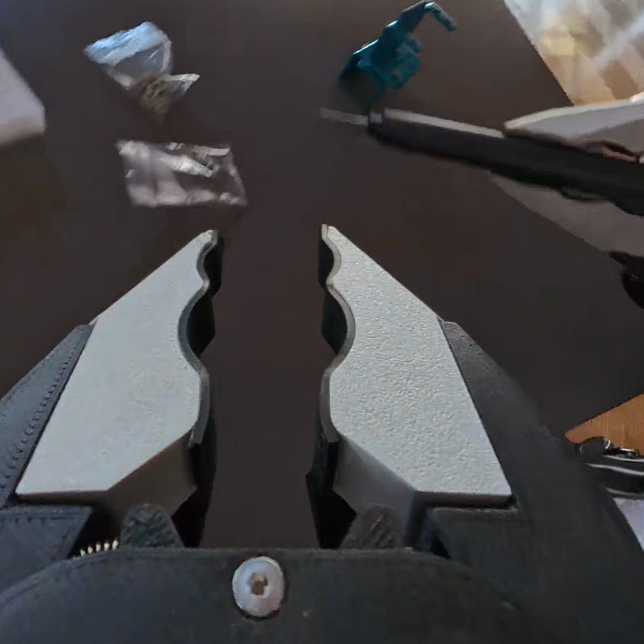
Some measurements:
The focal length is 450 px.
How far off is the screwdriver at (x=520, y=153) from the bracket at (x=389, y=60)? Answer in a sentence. The direct distance between the bracket at (x=389, y=60) and the screwdriver at (x=520, y=153) works out to 0.15m.
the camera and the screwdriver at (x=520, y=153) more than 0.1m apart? Yes.
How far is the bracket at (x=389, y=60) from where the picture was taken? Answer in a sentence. Relative to the camera, the bracket at (x=389, y=60) sits at a depth of 0.29m.
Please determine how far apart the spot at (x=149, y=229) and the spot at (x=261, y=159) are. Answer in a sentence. Taking depth into account, the spot at (x=149, y=229) and the spot at (x=261, y=159) are 0.08m apart.
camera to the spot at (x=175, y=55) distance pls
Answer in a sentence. The spot at (x=175, y=55) appears at a camera distance of 0.25m.
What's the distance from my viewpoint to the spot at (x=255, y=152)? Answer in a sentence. In camera coordinates, the spot at (x=255, y=152) has a depth of 0.25m.
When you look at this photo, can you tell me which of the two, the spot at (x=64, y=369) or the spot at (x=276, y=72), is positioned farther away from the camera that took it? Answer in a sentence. Between the spot at (x=64, y=369) and the spot at (x=276, y=72), the one lying at greater depth is the spot at (x=276, y=72).
